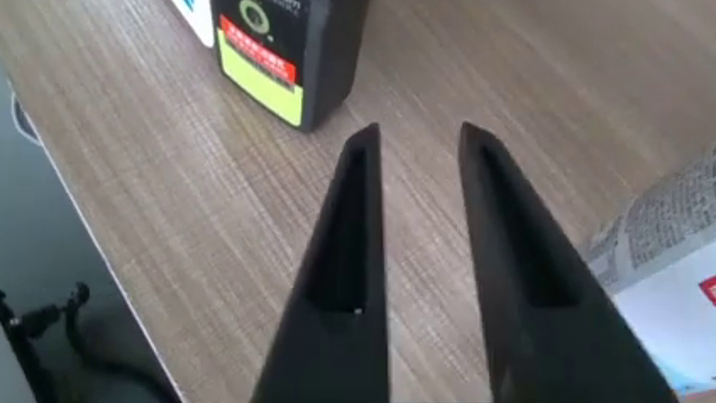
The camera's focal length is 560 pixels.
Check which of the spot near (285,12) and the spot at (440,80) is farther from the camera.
The spot at (440,80).
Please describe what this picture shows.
Two black gripper fingers extend over a brownish wood-grain surface, with a dark container bearing a red and yellow-green label near the top and a partly visible white printed container at the right.
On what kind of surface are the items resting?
A wood-grain tabletop
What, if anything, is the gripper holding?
Nothing
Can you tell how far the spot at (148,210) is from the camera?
Around 24.9 centimeters.
